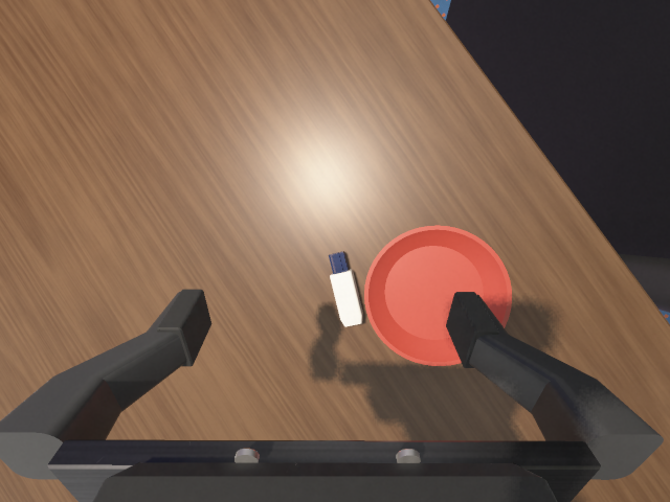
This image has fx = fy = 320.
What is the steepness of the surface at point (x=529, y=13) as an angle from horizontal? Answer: 90°
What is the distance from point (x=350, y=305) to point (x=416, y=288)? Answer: 2.0 inches
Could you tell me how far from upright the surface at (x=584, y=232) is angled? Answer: 90°
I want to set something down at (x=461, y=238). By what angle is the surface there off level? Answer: 47°
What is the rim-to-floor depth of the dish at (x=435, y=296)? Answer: 0.5 inches
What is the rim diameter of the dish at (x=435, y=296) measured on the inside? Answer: 3.7 inches
